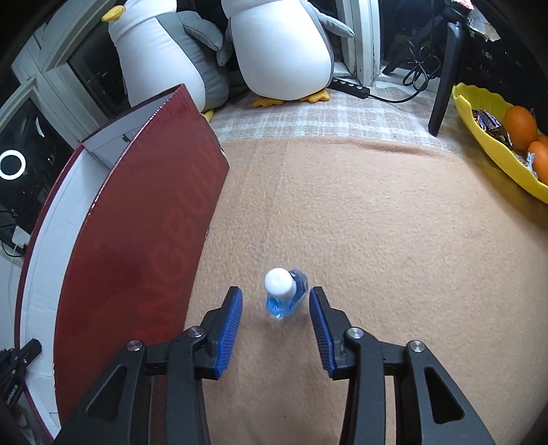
What's the distance to the white cap at (284, 294) from the camera position? Round it.
9 centimetres.
Of the spot at (438, 354) and the spot at (363, 213), which is a longer way from the camera?
The spot at (363, 213).
Report the depth value at the spot at (253, 344). Round it.
The depth is 13 centimetres.
Given the tan fleece blanket at (377, 240) and the spot at (175, 365), return the one closer to the camera.
That's the spot at (175, 365).
